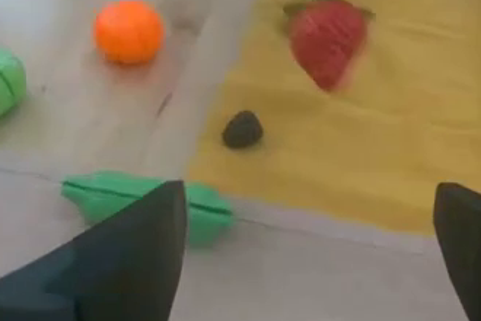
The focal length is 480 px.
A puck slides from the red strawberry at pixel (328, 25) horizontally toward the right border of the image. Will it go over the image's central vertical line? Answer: no
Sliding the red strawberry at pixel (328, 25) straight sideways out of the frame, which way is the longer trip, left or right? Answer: left
